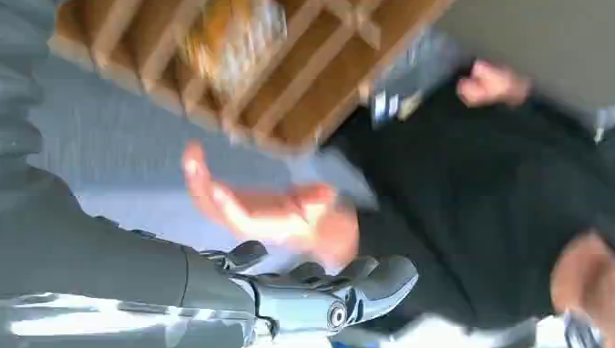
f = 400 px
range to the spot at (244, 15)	22.6cm
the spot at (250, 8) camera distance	22.4cm
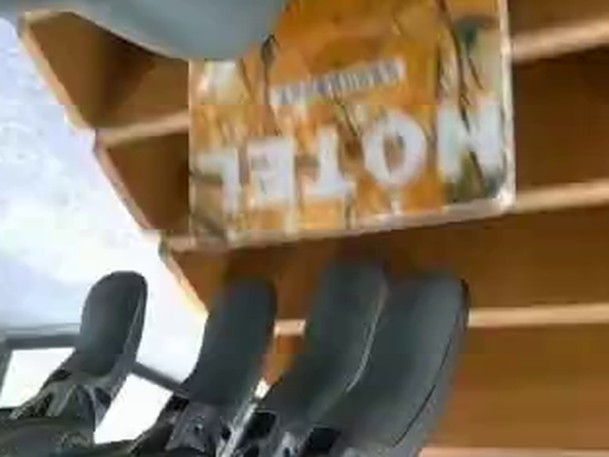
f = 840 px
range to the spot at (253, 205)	14.0cm
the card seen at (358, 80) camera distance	13.6cm
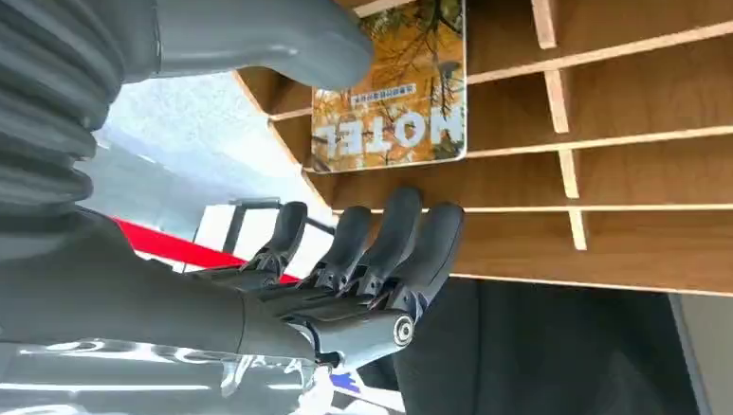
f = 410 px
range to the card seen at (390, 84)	13.1cm
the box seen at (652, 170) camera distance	12.7cm
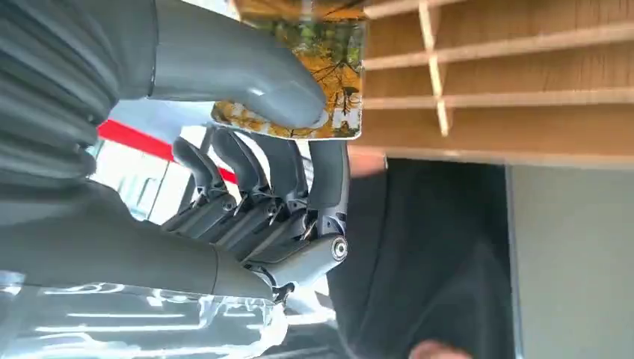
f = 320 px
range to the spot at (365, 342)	54.0cm
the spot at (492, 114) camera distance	17.1cm
